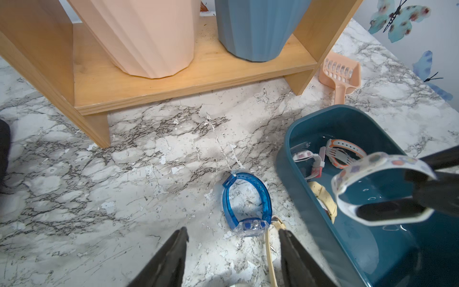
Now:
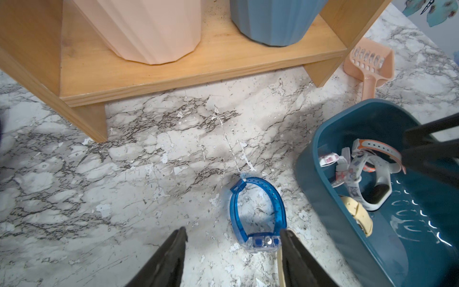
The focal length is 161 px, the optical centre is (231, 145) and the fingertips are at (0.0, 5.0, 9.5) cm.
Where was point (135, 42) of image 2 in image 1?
[140, 61]
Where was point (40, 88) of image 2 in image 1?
[60, 99]
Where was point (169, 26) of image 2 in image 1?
[168, 48]
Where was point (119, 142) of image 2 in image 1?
[121, 147]
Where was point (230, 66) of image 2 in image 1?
[220, 78]
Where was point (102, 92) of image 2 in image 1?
[110, 102]
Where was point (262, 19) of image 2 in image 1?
[244, 40]
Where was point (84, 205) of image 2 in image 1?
[91, 203]
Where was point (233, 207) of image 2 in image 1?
[225, 200]
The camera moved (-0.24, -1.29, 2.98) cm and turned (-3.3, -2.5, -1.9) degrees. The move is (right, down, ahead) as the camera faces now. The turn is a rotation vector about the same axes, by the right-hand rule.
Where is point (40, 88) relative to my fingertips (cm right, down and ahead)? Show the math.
Same point in image 1: (60, 99)
Lens distortion: small
Corrected for the turn = (60, 99) rotated by (3.3, 2.5, 1.9) degrees = (73, 86)
Shift in x = 73 − 40 = 33 px
Pixels from centre = 73 − 231 = -158 px
Depth = (focal length × move right − pixels from centre × move ahead) / shift = (161 × (-0.24) − (-158) × 2.98) / 33 = (-38.64 − (-470.84)) / 33 = 432.2 / 33 = 13.1 cm
Right of the camera ≈ -15.6 cm
Down from the camera ≈ -4.4 cm
From the fingertips = (right, down, depth) − fingertips = (-15.6, -4.4, 13.1) − (0.0, 5.0, 9.5) = (-15.6, -9.4, 3.6) cm
If I closed now, would that point be between the fingertips? no
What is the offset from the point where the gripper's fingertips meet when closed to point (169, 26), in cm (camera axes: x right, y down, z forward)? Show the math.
Same point in image 1: (168, 48)
Lens distortion: small
Corrected for the turn = (168, 48) rotated by (3.3, 2.5, 1.9) degrees = (177, 35)
Shift in y = 35 − 26 = 9 px, too small to triangulate
Depth ≈ 13.6 cm
Right of the camera ≈ -5.3 cm
Down from the camera ≈ -9.5 cm
From the fingertips = (right, down, depth) − fingertips = (-5.3, -9.5, 13.6) − (0.0, 5.0, 9.5) = (-5.3, -14.5, 4.1) cm
If I closed now, would that point be between the fingertips? no
